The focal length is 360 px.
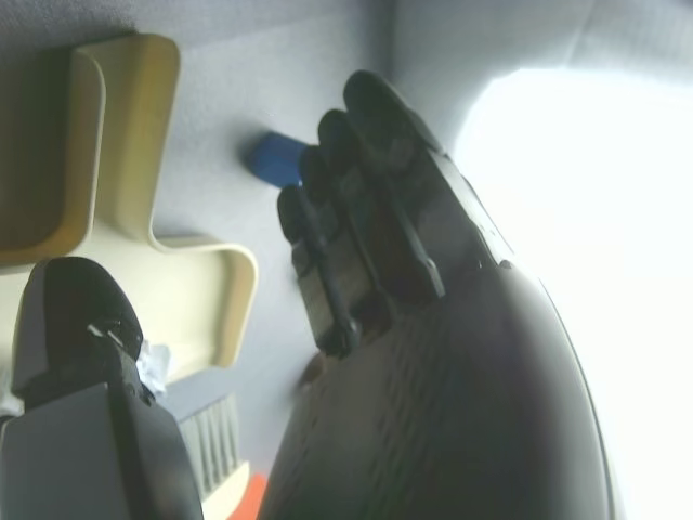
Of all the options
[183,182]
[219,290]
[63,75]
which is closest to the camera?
[63,75]

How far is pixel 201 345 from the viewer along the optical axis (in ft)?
0.784

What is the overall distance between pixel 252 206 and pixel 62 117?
109 millimetres

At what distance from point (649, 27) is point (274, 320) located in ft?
1.021

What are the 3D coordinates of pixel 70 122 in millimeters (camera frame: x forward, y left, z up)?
(129, 110, 57)

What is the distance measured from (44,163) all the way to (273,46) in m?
0.125

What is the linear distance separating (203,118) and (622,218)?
11.30 inches

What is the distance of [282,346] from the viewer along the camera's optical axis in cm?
33.0

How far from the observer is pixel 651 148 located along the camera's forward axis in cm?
22.3

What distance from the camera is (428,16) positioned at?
0.257 metres

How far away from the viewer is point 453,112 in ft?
0.954

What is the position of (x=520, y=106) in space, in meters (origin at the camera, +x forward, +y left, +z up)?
(0.257, -0.108, 0.123)

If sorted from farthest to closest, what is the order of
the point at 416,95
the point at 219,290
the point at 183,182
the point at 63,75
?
the point at 416,95, the point at 219,290, the point at 183,182, the point at 63,75

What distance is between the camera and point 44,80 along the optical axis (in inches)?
4.68

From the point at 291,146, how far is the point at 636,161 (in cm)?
22.3

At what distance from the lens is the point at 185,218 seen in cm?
19.2

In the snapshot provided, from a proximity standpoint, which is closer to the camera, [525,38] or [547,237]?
[525,38]

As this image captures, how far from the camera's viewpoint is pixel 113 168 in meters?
0.145

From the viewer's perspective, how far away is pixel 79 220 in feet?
0.451

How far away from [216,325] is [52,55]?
6.49 inches

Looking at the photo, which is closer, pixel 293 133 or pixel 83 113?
pixel 83 113

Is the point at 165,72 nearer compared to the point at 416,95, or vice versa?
the point at 165,72

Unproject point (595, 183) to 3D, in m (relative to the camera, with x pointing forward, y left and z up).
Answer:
(0.261, -0.164, 0.068)
